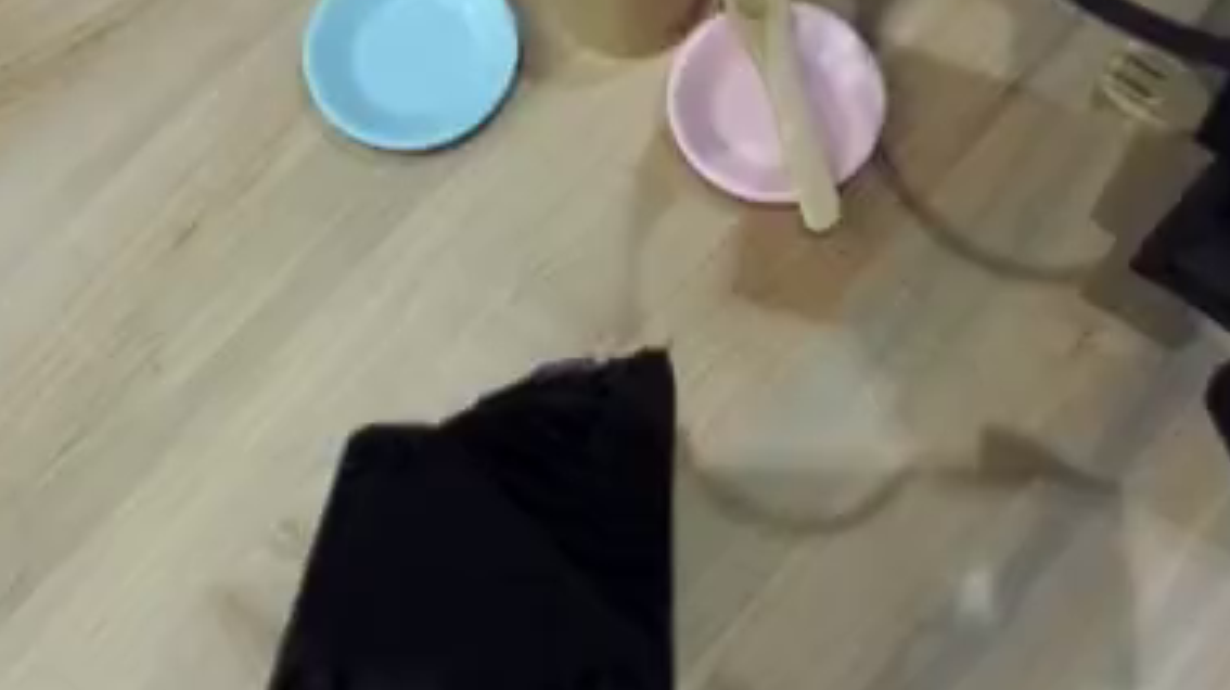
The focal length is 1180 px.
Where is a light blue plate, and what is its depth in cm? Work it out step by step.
Pixel: (414, 30)
Opposite edges: (304, 52), (519, 52)
Size in the image = 519 - 304 = 215 px
True size ≈ 7.9 cm
Depth = focal length * true size / size in the image = 1180 * 7.9 / 215 = 43.4 cm
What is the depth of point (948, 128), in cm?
44.0
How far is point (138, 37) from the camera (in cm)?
45.1
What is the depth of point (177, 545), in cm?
40.5
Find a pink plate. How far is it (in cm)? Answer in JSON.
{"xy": [720, 109], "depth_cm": 43.7}
